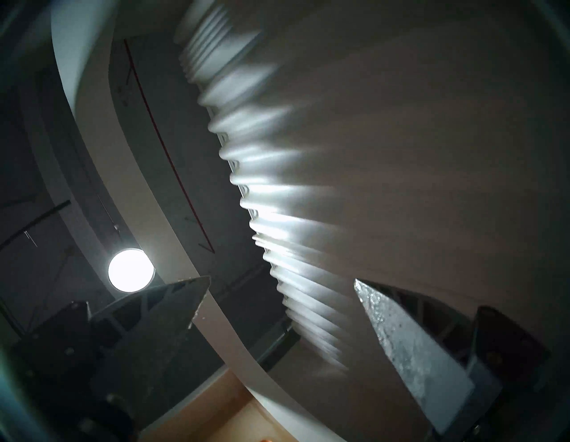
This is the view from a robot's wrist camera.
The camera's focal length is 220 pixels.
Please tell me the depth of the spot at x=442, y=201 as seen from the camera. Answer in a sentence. The spot at x=442, y=201 has a depth from the camera of 2.4 feet.
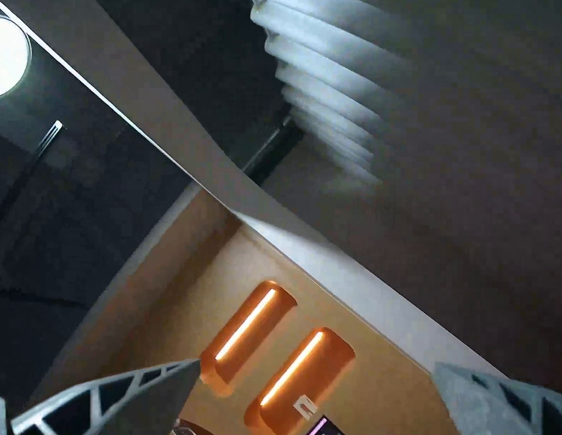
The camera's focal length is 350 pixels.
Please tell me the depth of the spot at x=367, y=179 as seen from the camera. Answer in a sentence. The spot at x=367, y=179 has a depth from the camera of 8.6 feet.
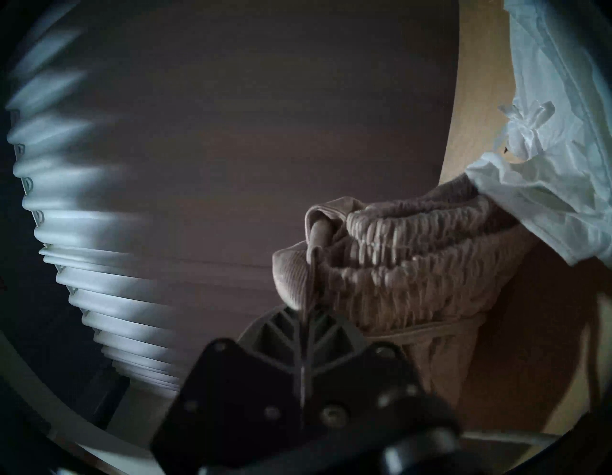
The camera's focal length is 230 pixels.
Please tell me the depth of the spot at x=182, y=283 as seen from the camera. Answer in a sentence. The spot at x=182, y=283 has a depth from the camera of 3.9 feet.
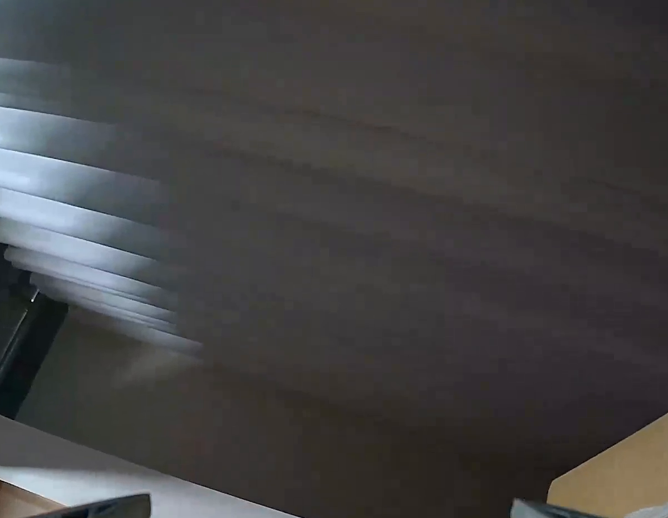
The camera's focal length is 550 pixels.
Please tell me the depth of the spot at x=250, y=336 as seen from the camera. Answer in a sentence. The spot at x=250, y=336 has a depth from the camera of 7.1 feet.
